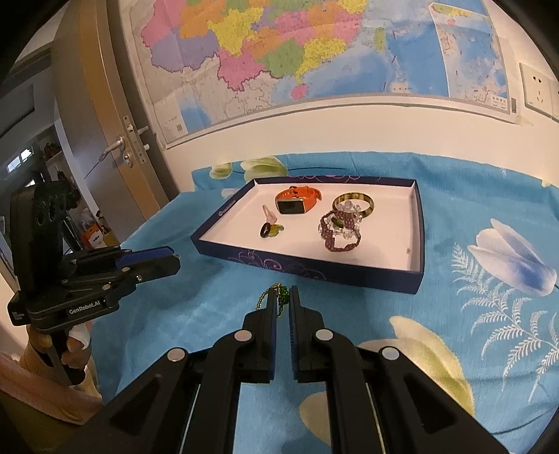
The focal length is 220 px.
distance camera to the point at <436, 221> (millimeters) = 230
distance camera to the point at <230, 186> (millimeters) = 535
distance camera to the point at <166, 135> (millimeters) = 568
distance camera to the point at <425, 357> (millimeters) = 121
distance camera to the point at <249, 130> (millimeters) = 443
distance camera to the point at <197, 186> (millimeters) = 602
